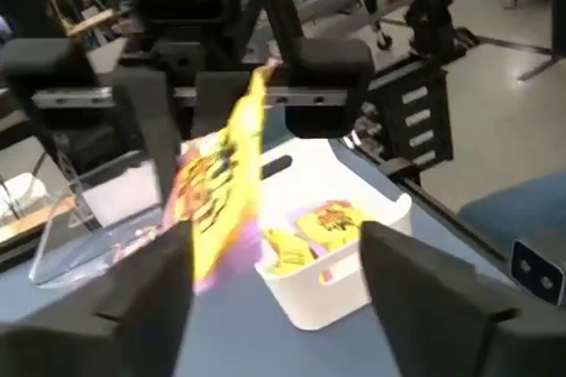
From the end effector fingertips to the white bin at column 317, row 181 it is 37.6 centimeters.
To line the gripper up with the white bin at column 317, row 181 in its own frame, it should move 7.8 centimeters right and 11.2 centimeters down.
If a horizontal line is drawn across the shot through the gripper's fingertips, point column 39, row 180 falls above it.
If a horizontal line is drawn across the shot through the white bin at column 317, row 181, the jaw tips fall below it.
